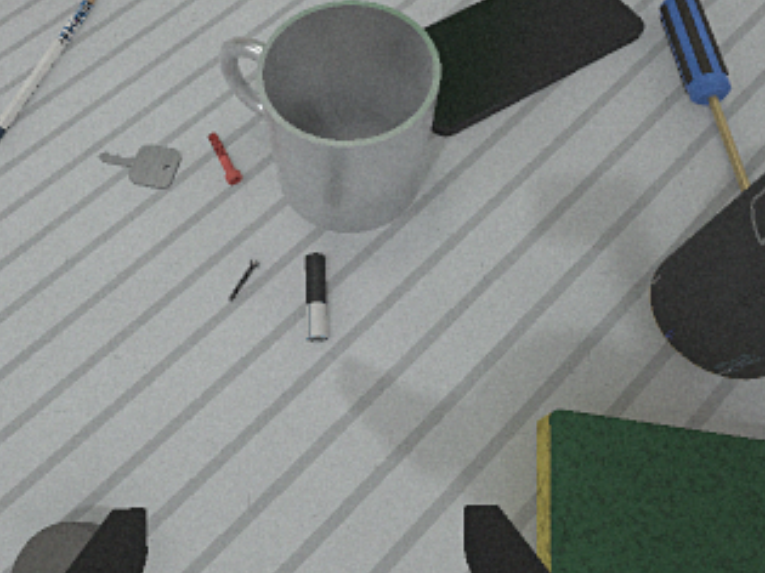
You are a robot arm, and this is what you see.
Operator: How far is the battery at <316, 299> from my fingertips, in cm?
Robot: 18.3 cm
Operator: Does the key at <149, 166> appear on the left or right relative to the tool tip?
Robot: left
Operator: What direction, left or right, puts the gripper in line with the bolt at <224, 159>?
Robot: left
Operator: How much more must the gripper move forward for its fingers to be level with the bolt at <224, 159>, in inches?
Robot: 9.2 in
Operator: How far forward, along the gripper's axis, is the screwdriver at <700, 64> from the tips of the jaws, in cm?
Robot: 22.7 cm
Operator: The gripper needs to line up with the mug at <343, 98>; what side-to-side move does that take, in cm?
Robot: 2.3 cm to the right
